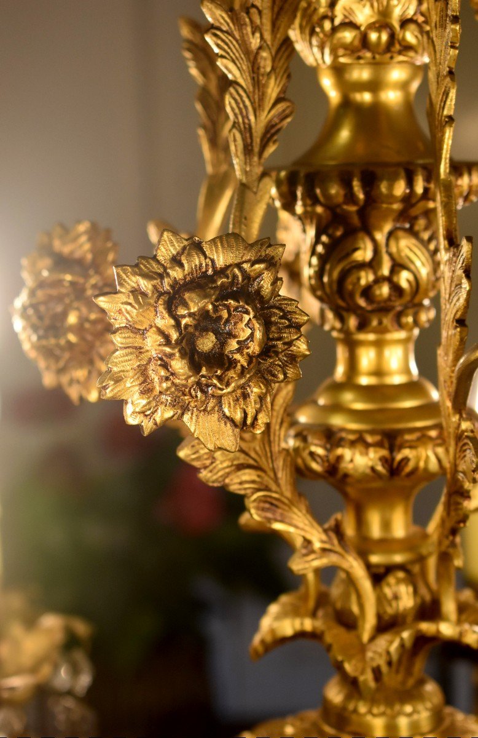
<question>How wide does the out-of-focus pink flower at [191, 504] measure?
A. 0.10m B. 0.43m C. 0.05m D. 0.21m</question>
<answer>C. 0.05m</answer>
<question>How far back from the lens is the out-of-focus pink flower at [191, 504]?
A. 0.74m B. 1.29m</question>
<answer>B. 1.29m</answer>
